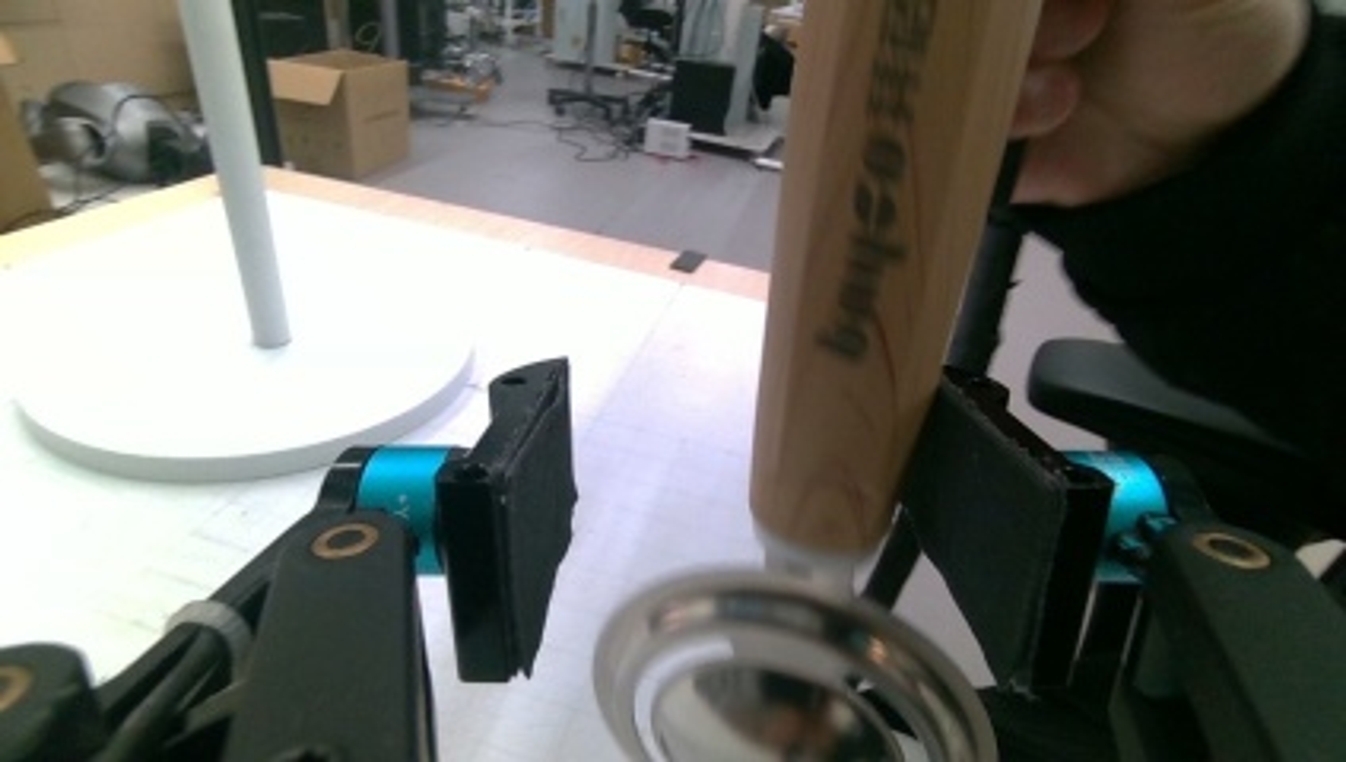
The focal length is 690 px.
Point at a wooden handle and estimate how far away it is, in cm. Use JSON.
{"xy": [909, 71], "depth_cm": 7.3}
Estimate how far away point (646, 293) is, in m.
0.508
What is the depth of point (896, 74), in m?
0.073
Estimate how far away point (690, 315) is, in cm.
48.4
